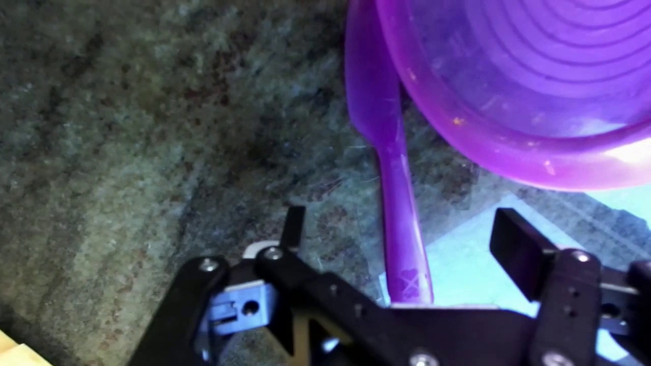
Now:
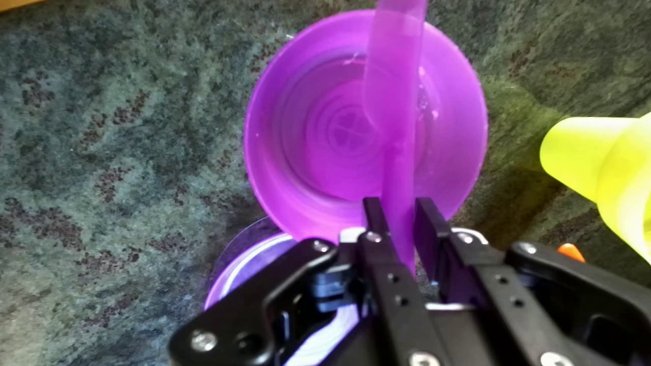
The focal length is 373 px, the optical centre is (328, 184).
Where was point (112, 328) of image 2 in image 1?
[238, 104]
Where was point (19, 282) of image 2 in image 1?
[41, 31]
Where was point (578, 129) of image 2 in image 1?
out of view
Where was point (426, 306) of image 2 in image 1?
on the gripper
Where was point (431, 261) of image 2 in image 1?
on the gripper
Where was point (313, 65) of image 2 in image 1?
out of view
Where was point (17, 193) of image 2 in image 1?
out of view
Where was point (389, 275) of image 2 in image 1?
on the gripper
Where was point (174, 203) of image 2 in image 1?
out of view
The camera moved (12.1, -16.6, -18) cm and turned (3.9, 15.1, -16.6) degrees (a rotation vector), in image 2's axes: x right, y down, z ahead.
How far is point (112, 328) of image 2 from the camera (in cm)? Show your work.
In image 1: (238, 104)
Lens distortion: small
With the camera's turn undone = (238, 104) rotated by (-3.9, -15.1, 16.6) degrees = (155, 85)
Shift in y = 85 - 328 = -243 px
Pixels from centre = 85 - 184 = -99 px
Depth = (focal length * move down - pixels from centre * move ahead) / shift = (373 * (-16.6) - (-99) * (-18)) / (-243) = (-6191.8 - 1782) / (-243) = -7973.8 / (-243) = 32.8 cm
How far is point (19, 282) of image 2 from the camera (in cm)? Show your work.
In image 1: (41, 31)
Lens distortion: small
With the camera's turn undone = (41, 31) rotated by (-3.9, -15.1, 16.6) degrees = (-68, -85)
Shift in y = -85 - 282 = -367 px
Pixels from centre = -85 - 184 = -269 px
Depth = (focal length * move down - pixels from centre * move ahead) / shift = (373 * (-16.6) - (-269) * (-18)) / (-367) = (-6191.8 - 4842) / (-367) = -11033.8 / (-367) = 30.1 cm
